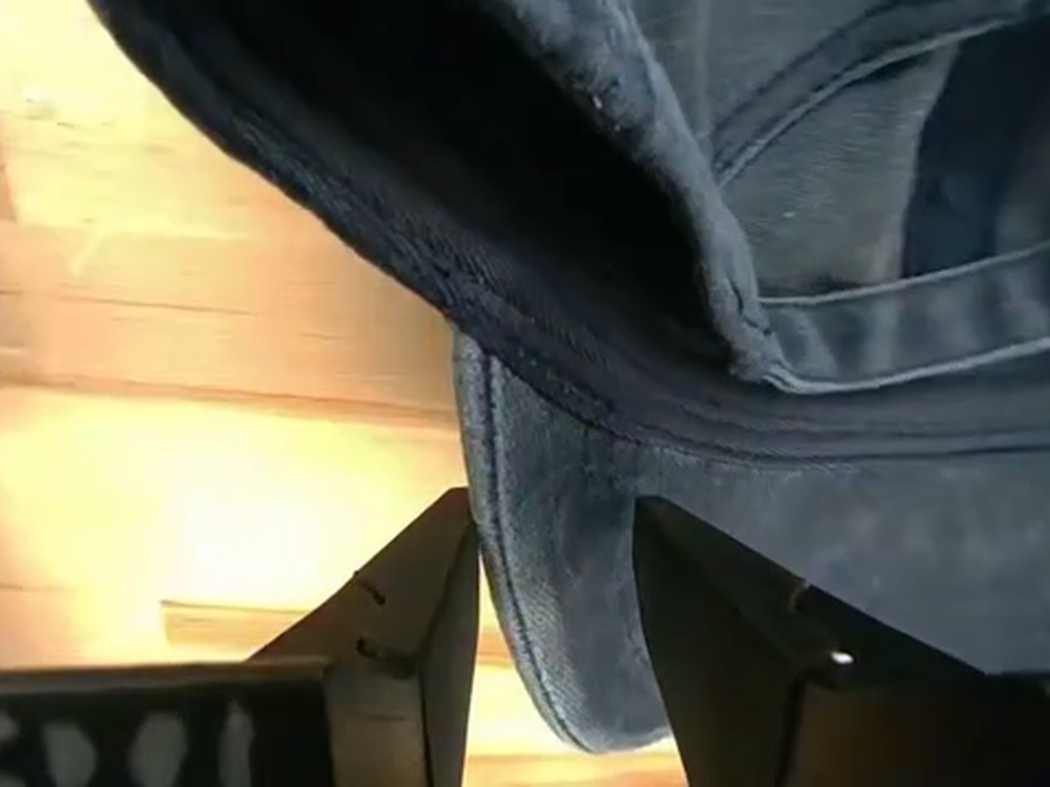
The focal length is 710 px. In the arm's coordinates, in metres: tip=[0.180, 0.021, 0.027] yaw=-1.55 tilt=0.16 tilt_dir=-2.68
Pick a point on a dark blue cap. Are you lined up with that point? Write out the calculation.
Dark blue cap: pixel (550, 549)
Going straight down, the gripper lands at: (564, 516)
Gap right in the image ≈ -0.002 m
Gap up in the image ≈ -0.005 m
Image right, in the arm's axes = (cos(yaw), sin(yaw)) = (cos(-1.55), sin(-1.55)) = (0.021, -1.000)
Image up, in the arm's axes = (-sin(yaw), cos(yaw)) = (1.000, 0.021)
Move = gap right * image right + gap up * image up = -0.002 * (0.021, -1.000) + (-0.005) * (1.000, 0.021) = (-0.005, 0.002) m
Target = tip + move = (0.180, 0.021) + (-0.005, 0.002) = (0.175, 0.023) m
Length of the move = sqrt((-0.005)^2 + 0.002^2) = 0.005 m
Lined up (within 0.02 m)? 0.005 < 0.02, so yes
